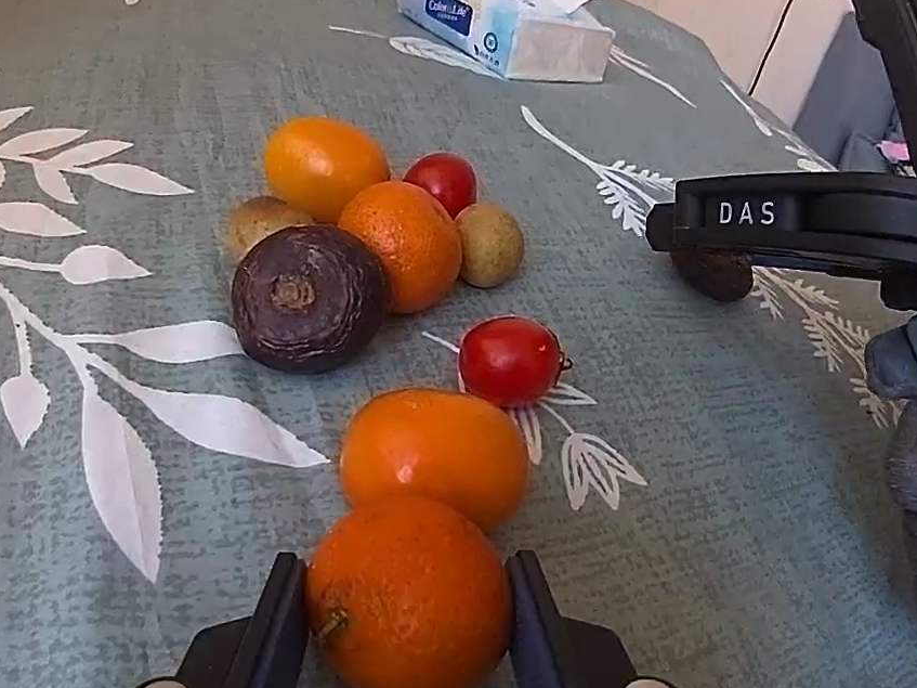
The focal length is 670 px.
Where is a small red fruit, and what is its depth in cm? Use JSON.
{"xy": [511, 362], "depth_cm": 17.8}
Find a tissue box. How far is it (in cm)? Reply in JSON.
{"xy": [481, 10], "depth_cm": 35.0}
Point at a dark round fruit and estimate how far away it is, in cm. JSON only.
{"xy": [716, 273], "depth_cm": 24.6}
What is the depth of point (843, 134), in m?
1.28
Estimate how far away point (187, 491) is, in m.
0.15
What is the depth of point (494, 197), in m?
0.27
